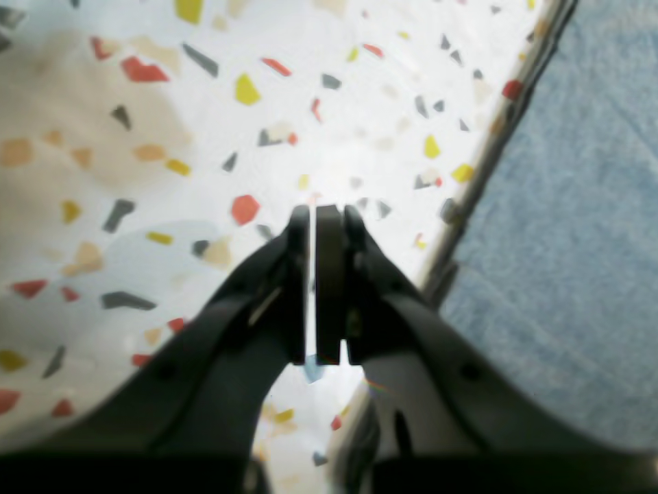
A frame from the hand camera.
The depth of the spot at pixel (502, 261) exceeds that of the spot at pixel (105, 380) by 0.08 meters.
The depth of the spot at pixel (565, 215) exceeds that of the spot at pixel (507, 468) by 0.21 meters.
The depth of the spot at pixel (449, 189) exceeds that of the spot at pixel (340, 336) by 0.11 meters.
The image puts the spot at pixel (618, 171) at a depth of 0.26 meters.
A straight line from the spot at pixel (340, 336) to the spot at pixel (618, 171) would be 0.27 meters long.
